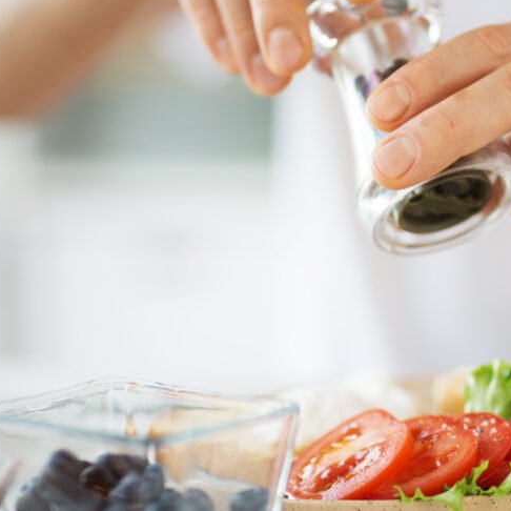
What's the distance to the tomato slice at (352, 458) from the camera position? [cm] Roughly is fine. It's 60 cm away.
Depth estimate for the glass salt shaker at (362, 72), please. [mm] 648 mm.
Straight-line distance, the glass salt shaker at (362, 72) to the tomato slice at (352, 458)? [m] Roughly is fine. Looks like 0.14 m.
